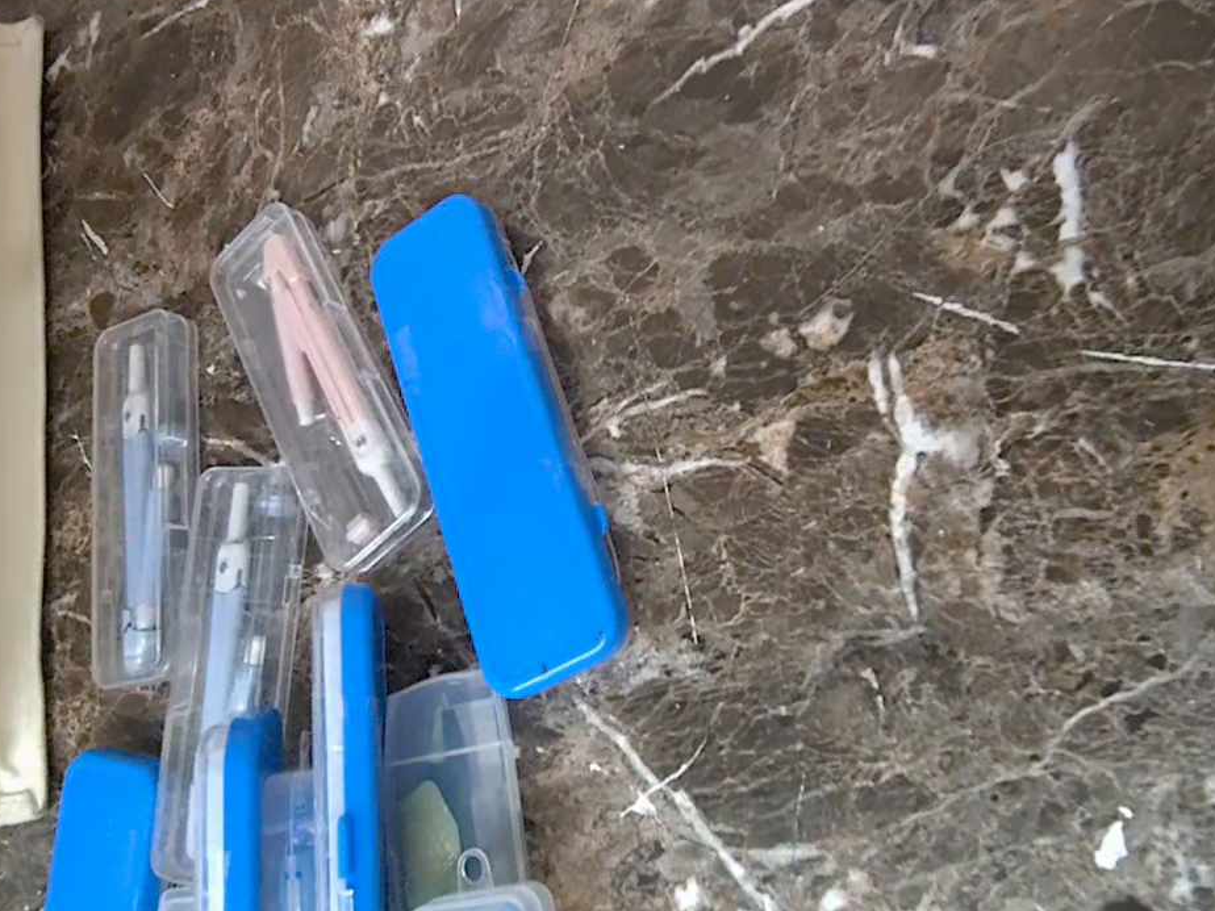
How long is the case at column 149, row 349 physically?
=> 14.0 centimetres
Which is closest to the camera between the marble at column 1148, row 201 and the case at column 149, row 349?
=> The marble
